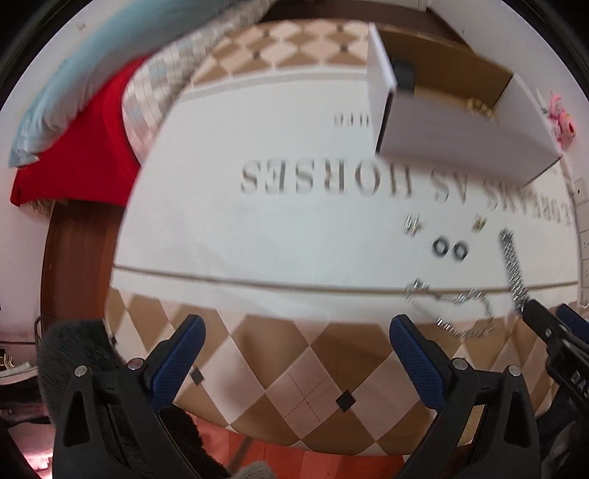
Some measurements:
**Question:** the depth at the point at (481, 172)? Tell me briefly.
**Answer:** In this image, the depth of the point at (481, 172) is roughly 14.7 centimetres.

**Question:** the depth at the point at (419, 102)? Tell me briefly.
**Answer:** In this image, the depth of the point at (419, 102) is roughly 10.2 centimetres.

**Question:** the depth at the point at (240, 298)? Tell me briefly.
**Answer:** In this image, the depth of the point at (240, 298) is roughly 16.2 centimetres.

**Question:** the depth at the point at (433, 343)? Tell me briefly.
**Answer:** In this image, the depth of the point at (433, 343) is roughly 7.8 centimetres.

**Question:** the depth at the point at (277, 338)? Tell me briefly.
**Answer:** In this image, the depth of the point at (277, 338) is roughly 15.3 centimetres.

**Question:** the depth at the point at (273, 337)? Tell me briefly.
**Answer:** In this image, the depth of the point at (273, 337) is roughly 15.3 centimetres.

